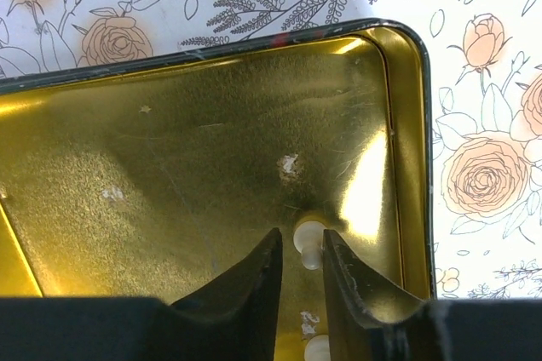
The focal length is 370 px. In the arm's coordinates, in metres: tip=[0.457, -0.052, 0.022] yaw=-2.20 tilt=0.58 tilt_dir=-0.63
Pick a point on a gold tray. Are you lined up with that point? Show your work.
Gold tray: pixel (129, 168)
Going straight down, the gripper lands at: (303, 228)
Offset right in the image: about -0.072 m
Offset up in the image: about 0.026 m
Image right, in the arm's axes = (cos(yaw), sin(yaw)) = (cos(-2.20), sin(-2.20)) = (-0.589, -0.808)
Image up, in the arm's axes = (-sin(yaw), cos(yaw)) = (0.808, -0.589)
Move = offset right * image right + offset up * image up = -0.072 * (-0.589, -0.808) + 0.026 * (0.808, -0.589) = (0.063, 0.043) m
Target = tip + move = (0.457, -0.052) + (0.063, 0.043) = (0.520, -0.009) m
Length of the move = sqrt(0.063^2 + 0.043^2) = 0.076 m
Lined up (within 0.02 m)? 0.076 >= 0.02, so no
